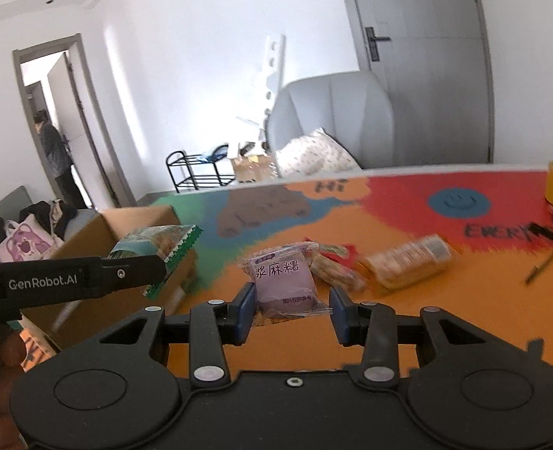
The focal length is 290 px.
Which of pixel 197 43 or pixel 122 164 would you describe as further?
pixel 122 164

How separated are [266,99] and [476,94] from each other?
56.57 inches

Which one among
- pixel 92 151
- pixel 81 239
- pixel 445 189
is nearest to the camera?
pixel 81 239

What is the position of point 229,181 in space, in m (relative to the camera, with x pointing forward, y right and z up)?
(2.217, -0.369, 0.337)

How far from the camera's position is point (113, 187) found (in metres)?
2.81

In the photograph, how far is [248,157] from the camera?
191.7 cm

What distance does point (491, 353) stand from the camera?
2.07 inches

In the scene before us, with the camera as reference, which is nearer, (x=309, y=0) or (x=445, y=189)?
(x=445, y=189)

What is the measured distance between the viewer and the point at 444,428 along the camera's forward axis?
0.04 m

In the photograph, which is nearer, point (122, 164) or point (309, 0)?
point (309, 0)

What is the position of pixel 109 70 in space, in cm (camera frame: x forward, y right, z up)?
(229.5, -174.3, 155.1)

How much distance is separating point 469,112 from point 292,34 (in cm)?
129.4

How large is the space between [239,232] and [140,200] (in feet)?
9.57

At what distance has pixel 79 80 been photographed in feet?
7.17

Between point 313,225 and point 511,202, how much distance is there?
0.994ft

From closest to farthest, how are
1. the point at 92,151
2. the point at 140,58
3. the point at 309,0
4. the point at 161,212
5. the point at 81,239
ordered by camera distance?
1. the point at 161,212
2. the point at 81,239
3. the point at 309,0
4. the point at 140,58
5. the point at 92,151

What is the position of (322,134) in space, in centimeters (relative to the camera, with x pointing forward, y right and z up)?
(101.4, 16.6, 32.9)

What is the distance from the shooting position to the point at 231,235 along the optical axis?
0.44 m

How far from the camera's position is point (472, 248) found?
0.901 ft

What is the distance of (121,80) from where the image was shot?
2.33m

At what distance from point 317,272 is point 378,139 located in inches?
30.69

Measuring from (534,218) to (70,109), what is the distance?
3.60m

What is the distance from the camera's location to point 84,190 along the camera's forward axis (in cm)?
305.3
